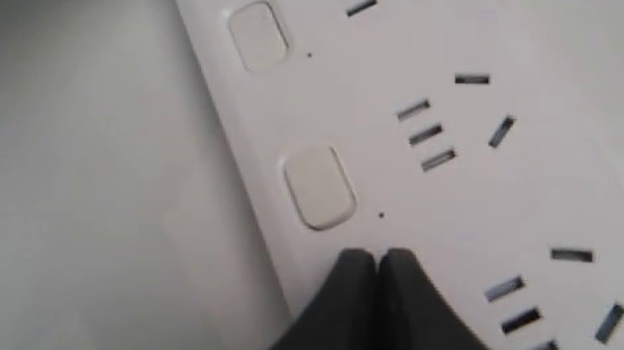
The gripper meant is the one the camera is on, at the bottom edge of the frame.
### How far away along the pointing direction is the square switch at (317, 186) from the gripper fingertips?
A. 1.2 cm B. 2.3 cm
B

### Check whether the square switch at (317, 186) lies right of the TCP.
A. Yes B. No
B

